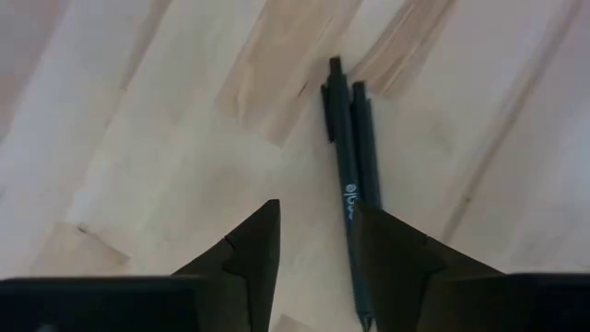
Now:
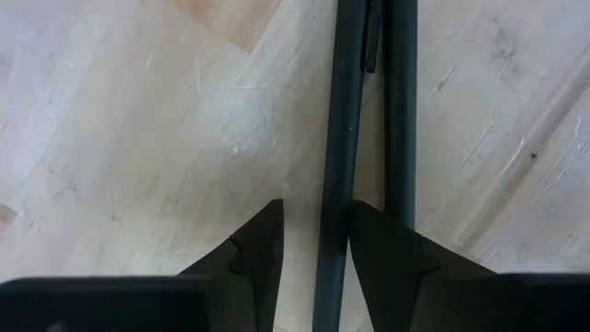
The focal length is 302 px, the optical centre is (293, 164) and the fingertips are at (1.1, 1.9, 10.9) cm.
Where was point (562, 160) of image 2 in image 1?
[486, 201]
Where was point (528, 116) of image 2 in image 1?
[461, 175]
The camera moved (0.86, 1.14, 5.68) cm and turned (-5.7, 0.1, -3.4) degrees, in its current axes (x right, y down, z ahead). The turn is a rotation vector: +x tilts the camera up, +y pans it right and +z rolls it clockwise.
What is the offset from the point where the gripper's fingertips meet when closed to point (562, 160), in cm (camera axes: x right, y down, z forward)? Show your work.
In image 1: (486, 201)
Lens distortion: small
Without the rotation = (486, 201) rotated by (5.7, -0.1, 3.4) degrees = (482, 182)
Shift in x = 482 - 562 = -80 px
Pixels from centre = 482 - 293 = 189 px
Depth = (focal length · move right - pixels from centre · move ahead) / shift = (302 · 0.86 - 189 · 5.68) / (-80) = (259.72 - 1073.52) / (-80) = -813.8 / (-80) = 10.2 cm
Right of the camera ≈ 9.3 cm
Down from the camera ≈ -0.1 cm
From the fingertips = (right, down, depth) - fingertips = (9.3, -0.1, 10.2) - (1.1, 1.9, 10.9) = (8.2, -2.0, -0.7) cm
Would the fingertips close on that exact spot? no
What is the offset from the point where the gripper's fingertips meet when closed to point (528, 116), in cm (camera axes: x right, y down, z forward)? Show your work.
In image 1: (461, 175)
Lens distortion: small
Without the rotation = (461, 175) rotated by (5.7, -0.1, 3.4) degrees = (460, 155)
Shift in x = 460 - 528 = -68 px
Pixels from centre = 460 - 293 = 167 px
Depth = (focal length · move right - pixels from centre · move ahead) / shift = (302 · 0.86 - 167 · 5.68) / (-68) = (259.72 - 948.56) / (-68) = -688.84 / (-68) = 10.1 cm
Right of the camera = (x - centre x) · depth / focal length = (528 - 293) · 10.1 / 302 = 7.9 cm
Down from the camera = (y - centre y) · depth / focal length = (116 - 164) · 10.1 / 302 = -1.6 cm
From the fingertips = (right, down, depth) - fingertips = (7.9, -1.6, 10.1) - (1.1, 1.9, 10.9) = (6.8, -3.5, -0.8) cm
Would the fingertips close on that exact spot? no
